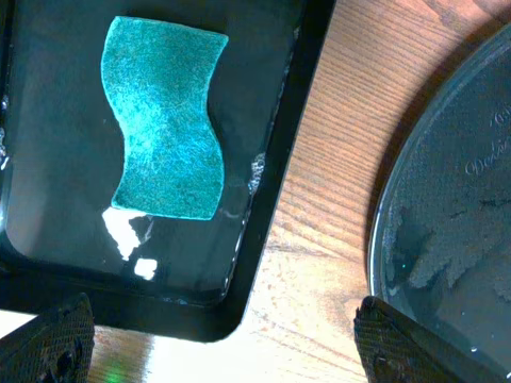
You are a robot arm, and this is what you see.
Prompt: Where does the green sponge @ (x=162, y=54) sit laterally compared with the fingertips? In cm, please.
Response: 3.8 centimetres to the left

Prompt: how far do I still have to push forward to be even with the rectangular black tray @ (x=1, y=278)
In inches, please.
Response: 4.5 inches

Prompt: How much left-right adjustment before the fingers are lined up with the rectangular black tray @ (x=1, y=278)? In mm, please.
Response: 154 millimetres to the left

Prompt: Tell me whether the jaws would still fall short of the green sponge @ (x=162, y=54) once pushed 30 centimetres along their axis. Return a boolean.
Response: false

